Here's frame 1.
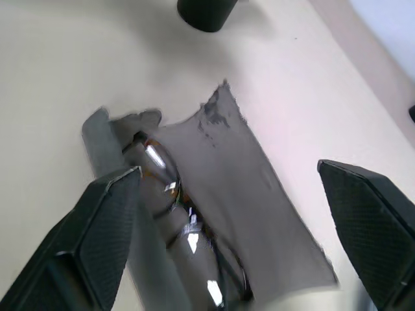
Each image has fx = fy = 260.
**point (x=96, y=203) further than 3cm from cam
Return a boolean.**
True

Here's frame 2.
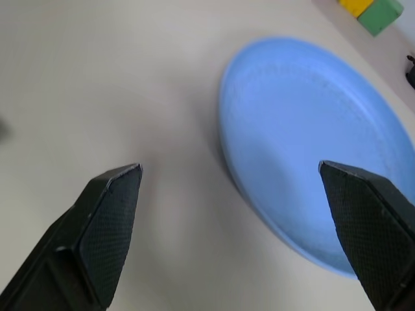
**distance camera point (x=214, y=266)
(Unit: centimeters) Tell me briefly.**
About 13.7cm.

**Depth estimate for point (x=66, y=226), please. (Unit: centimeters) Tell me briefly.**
About 6.1cm from the camera.

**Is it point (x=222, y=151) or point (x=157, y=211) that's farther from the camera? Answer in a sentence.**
It's point (x=222, y=151).

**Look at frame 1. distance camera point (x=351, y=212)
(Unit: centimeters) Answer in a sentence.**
That's 7.9cm.

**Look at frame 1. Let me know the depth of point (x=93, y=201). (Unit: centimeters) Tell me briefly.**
Depth: 6.7cm.

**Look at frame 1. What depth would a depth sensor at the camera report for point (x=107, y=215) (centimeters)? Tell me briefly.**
About 7.0cm.

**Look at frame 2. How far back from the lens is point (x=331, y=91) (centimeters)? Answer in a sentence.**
It's about 25.5cm away.

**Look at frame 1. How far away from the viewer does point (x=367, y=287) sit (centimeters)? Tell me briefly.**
7.2cm, roughly.

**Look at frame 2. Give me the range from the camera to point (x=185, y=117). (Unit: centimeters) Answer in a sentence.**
It's roughly 17.2cm from the lens.

